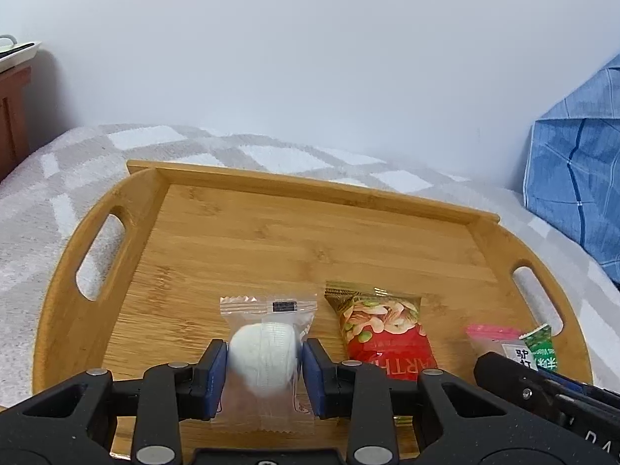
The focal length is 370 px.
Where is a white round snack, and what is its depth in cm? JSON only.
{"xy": [261, 356], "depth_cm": 13.8}
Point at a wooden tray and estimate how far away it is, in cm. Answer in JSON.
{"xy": [206, 235], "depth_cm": 27.7}
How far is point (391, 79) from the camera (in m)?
0.474
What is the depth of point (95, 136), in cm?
44.6
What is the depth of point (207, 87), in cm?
48.7
